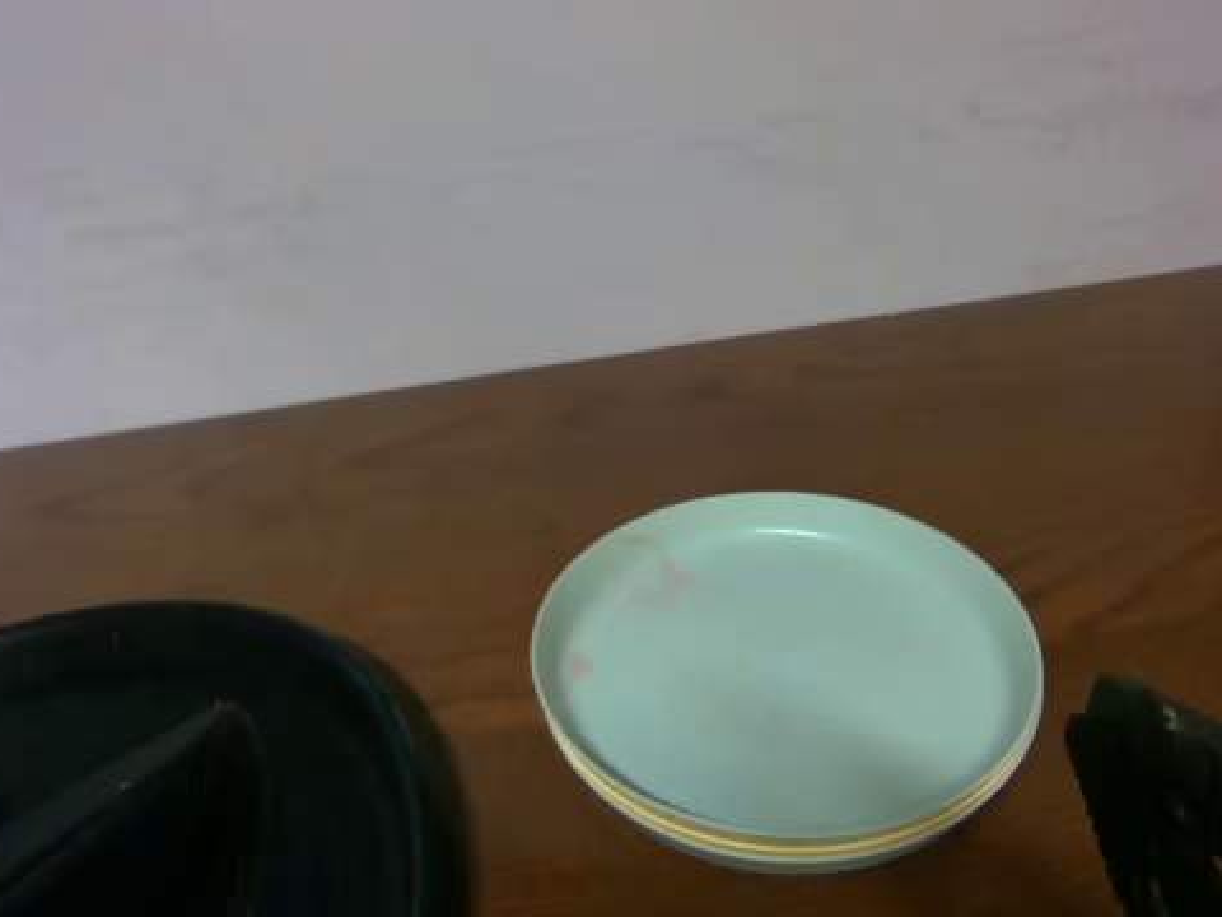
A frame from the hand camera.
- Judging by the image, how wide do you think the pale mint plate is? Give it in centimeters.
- 18.2 centimetres
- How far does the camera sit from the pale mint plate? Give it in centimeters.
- 33.2 centimetres
